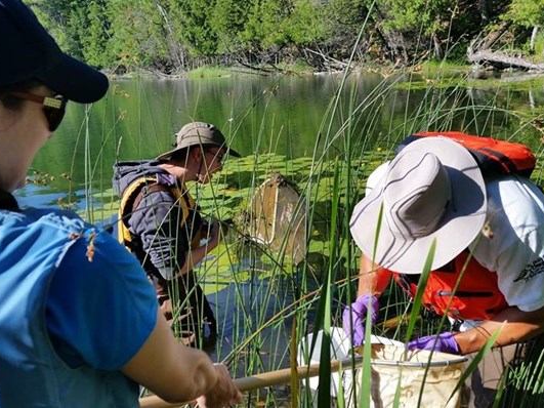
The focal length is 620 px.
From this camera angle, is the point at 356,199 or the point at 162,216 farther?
the point at 162,216

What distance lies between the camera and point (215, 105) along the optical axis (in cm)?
1736

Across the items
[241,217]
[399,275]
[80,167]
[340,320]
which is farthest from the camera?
[80,167]

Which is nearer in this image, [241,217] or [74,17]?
[241,217]

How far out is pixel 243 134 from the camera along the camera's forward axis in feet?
43.2

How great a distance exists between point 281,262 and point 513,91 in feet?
43.9

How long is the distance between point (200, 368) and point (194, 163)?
2.34m

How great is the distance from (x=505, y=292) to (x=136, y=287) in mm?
1309

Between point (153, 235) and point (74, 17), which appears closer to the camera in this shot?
point (153, 235)

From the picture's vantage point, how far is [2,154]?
2.73ft

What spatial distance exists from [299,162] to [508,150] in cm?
657

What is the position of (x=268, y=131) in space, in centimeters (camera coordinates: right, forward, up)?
(-6, 1176, 137)

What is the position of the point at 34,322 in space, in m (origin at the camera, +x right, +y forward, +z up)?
(-0.29, 0.75, -0.14)

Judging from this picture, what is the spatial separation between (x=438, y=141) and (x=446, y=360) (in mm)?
673

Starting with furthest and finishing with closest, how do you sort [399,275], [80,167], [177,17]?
[80,167]
[177,17]
[399,275]

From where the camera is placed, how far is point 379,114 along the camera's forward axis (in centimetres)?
281

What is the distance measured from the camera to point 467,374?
911mm

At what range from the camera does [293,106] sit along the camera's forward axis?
14.4 meters

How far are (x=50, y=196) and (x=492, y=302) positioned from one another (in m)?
7.84

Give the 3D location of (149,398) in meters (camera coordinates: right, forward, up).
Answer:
(-0.25, 1.25, -0.39)

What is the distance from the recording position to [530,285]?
68.4 inches

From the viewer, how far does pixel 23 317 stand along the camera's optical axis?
29.2 inches

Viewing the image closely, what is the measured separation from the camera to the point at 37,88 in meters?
0.88
